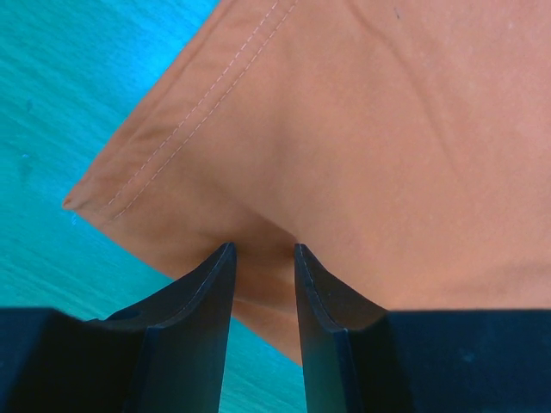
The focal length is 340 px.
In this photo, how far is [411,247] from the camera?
6.37 inches

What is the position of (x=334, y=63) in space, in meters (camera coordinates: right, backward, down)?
(0.024, -0.140, -0.061)

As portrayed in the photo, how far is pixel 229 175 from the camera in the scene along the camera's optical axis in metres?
0.14

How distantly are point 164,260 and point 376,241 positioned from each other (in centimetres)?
9.8

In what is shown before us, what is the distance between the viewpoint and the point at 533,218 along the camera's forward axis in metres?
0.17

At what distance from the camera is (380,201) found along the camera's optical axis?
155mm

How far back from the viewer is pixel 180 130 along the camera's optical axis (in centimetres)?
13.9

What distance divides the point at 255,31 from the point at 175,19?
32mm

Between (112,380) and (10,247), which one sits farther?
(10,247)

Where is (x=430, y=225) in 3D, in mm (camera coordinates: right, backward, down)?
(73, -161, 7)

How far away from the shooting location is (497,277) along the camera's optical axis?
0.562ft

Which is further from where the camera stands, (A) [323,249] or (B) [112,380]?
(A) [323,249]

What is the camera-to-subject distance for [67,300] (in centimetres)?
15.0

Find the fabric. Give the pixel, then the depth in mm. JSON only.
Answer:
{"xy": [362, 129], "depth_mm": 147}

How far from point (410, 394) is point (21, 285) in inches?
6.74

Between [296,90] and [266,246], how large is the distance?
6.9cm

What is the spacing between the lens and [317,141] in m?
0.14

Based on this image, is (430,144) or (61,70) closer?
(61,70)
